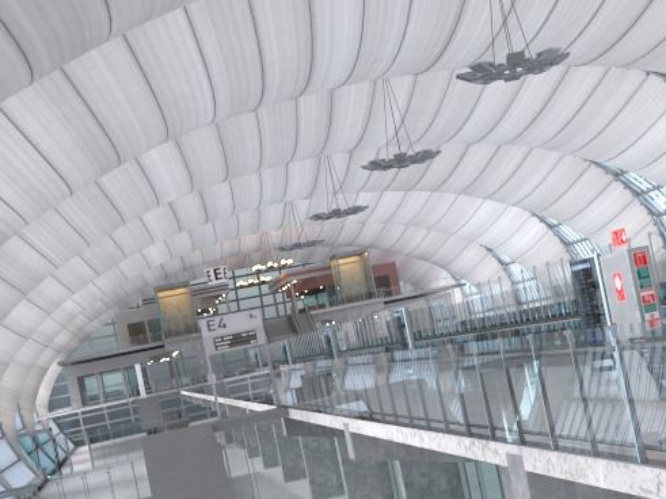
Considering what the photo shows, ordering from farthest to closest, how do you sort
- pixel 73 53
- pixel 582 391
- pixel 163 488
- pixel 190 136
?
pixel 190 136 > pixel 73 53 > pixel 163 488 > pixel 582 391

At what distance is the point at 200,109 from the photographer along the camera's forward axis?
46.6 metres

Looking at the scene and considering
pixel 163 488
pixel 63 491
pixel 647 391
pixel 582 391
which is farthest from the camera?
pixel 63 491

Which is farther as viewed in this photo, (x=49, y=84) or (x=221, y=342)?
(x=49, y=84)

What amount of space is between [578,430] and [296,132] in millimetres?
54483

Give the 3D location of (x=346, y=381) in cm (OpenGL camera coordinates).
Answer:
(24, -227, -2064)

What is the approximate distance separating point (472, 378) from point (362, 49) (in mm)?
35061

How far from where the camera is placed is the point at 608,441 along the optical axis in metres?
9.22

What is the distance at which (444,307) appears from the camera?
1488 inches

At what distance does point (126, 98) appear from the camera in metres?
43.3

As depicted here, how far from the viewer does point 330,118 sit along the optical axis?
6329 cm

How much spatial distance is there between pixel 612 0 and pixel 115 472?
27256 mm

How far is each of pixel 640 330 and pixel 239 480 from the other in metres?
43.2

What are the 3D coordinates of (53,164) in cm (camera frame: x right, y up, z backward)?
(-974, 295, -4403)

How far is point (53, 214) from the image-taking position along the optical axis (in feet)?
198

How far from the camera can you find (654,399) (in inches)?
324

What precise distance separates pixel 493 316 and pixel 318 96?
30519mm

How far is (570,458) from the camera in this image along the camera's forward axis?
10201mm

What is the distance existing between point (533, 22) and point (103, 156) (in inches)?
682

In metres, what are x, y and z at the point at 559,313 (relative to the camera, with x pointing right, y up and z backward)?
(5.27, -1.50, -27.65)

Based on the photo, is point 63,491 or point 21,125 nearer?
point 21,125

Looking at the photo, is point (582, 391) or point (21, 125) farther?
point (21, 125)

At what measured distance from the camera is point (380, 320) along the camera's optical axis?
4778cm
